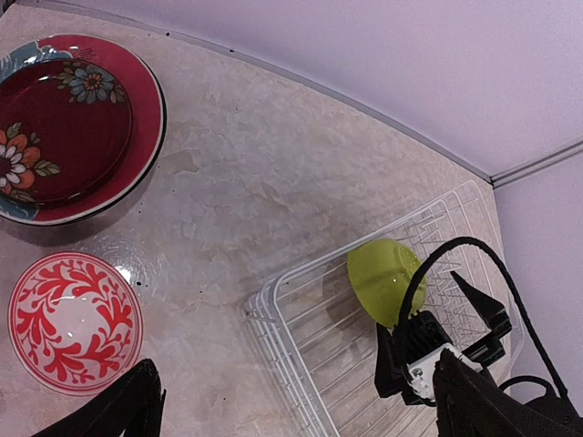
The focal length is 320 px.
- Say the red flowered plate seen at 76,330 is blown leftward. Does it drift toward the middle or the edge of the image?
(1) the edge
(2) the middle
- (1)
- If the image were rotated 180 degrees, which side would the red flowered plate seen at 76,330 be on, right or left?
(1) left
(2) right
- (2)
